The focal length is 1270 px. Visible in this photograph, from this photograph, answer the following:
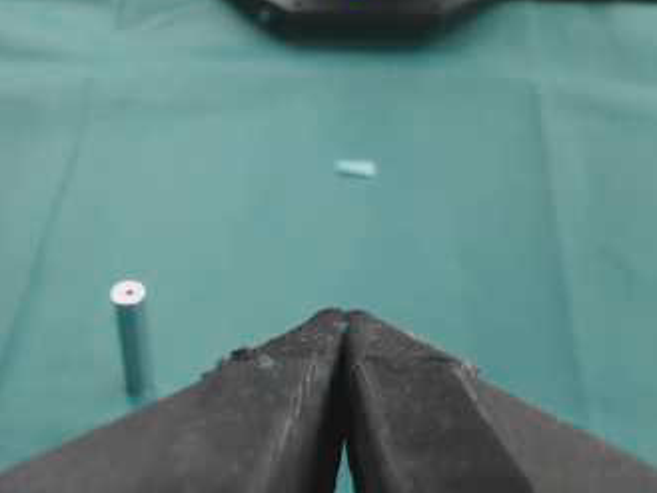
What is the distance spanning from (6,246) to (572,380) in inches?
10.11

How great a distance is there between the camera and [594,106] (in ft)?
2.225

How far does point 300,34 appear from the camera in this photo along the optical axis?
0.726 m

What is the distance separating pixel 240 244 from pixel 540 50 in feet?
0.787

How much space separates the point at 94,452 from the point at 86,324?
471mm

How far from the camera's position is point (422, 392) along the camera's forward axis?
94mm

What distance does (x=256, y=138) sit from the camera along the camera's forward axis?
25.42 inches

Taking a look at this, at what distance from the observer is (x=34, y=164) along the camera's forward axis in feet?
2.041

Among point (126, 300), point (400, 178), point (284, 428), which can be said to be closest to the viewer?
point (284, 428)

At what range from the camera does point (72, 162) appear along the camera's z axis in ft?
2.049

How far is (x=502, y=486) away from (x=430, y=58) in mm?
654

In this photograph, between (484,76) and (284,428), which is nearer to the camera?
(284,428)

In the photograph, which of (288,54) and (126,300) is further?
(288,54)

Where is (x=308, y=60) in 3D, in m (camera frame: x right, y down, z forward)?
(-0.011, -0.103, 0.708)

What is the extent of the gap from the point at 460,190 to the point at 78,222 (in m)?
0.181

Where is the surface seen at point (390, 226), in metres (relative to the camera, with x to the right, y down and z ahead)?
(0.029, -0.009, 0.592)

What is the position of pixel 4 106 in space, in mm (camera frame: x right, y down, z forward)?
(-167, -72, 659)

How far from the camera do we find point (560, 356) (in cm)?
52.7

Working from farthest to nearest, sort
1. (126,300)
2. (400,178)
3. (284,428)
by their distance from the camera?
(400,178), (126,300), (284,428)

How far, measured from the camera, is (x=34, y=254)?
570mm

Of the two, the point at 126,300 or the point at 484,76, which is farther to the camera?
the point at 484,76

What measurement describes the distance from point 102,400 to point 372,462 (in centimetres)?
43.6

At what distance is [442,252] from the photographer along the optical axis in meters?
0.578
